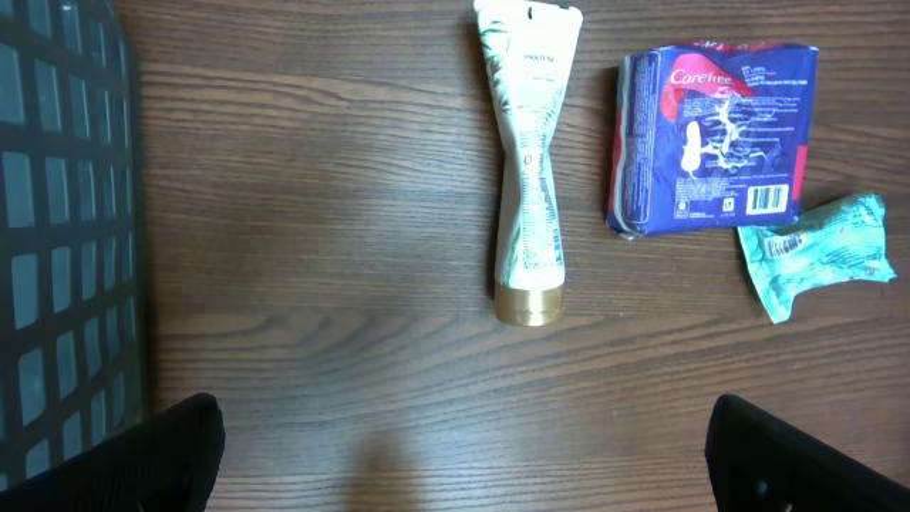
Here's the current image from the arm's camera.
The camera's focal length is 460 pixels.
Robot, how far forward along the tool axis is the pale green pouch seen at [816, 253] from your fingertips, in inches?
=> About 9.9in.
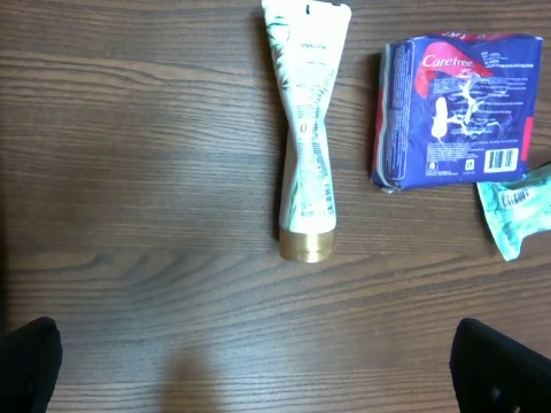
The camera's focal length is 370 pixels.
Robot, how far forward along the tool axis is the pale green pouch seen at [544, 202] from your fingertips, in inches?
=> About 10.0in.
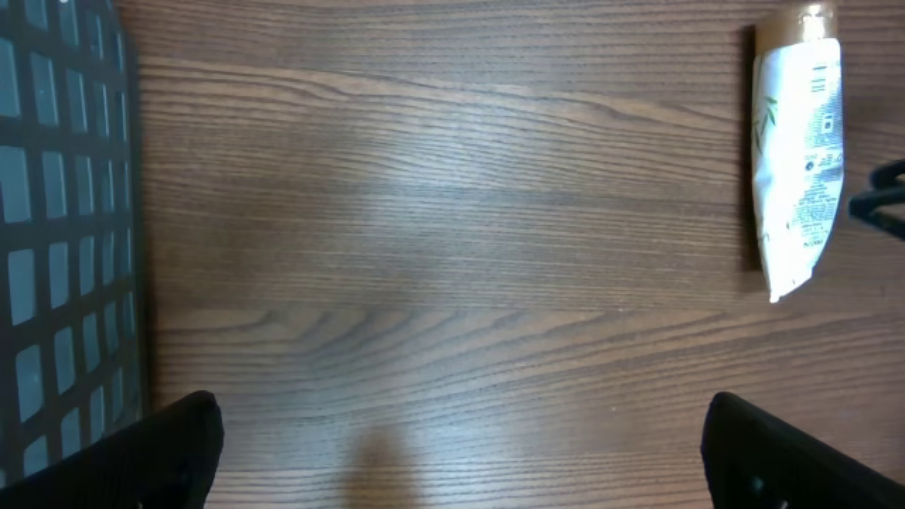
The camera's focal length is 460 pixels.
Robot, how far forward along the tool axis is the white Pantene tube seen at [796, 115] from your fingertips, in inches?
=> About 10.5in.
